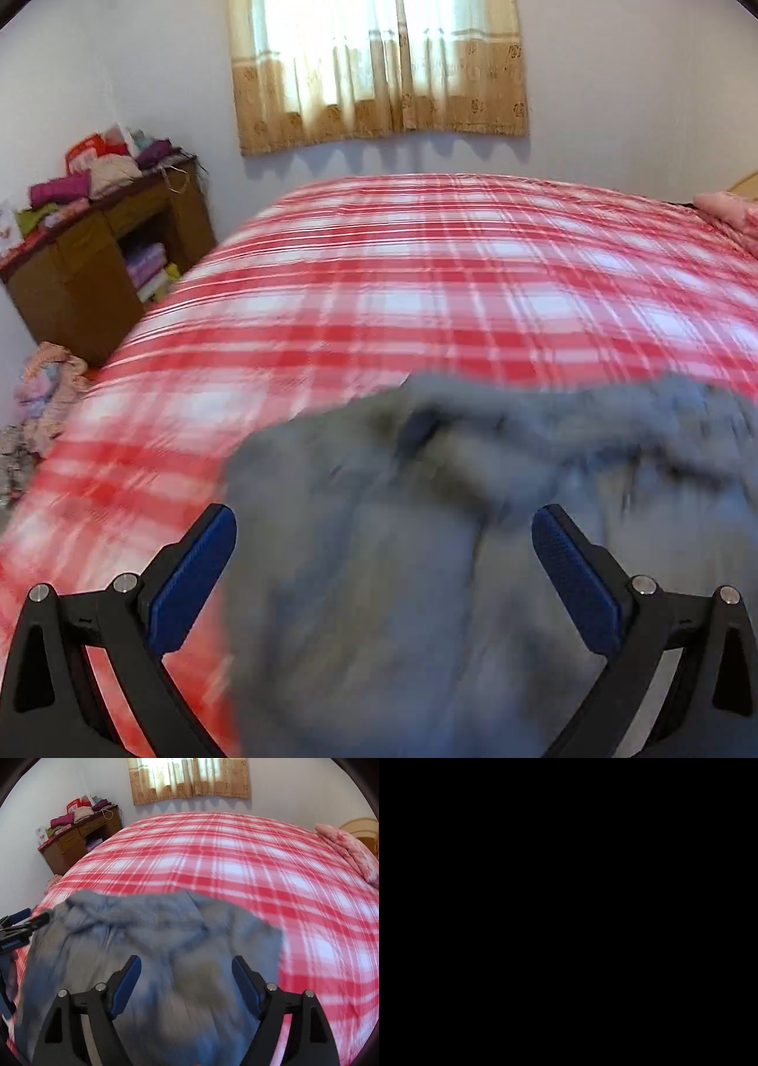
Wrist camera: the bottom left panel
**Determine the distance from the surface at (302, 970) to the jacket at pixel (166, 947). [centimeters] Round it. Tell me briefly.**
Approximately 20 centimetres.

**Determine the distance from the surface at (288, 1017) to the surface at (196, 797). [centimeters] Round it. Tell me briefly.**
Approximately 206 centimetres.

**Determine the distance from the surface at (297, 908) to the surface at (188, 953). [centimeters] Round it. Tell me briefly.**
Approximately 22 centimetres.

